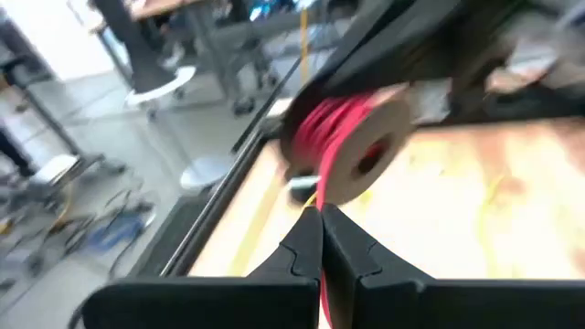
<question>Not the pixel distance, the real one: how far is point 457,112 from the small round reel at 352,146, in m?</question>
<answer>0.41</answer>
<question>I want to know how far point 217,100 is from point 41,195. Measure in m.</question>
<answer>1.64</answer>
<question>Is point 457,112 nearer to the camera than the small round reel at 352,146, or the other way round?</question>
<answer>small round reel at 352,146</answer>
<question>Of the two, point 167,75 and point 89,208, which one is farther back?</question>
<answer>point 89,208</answer>
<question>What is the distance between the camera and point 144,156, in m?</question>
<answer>2.45</answer>
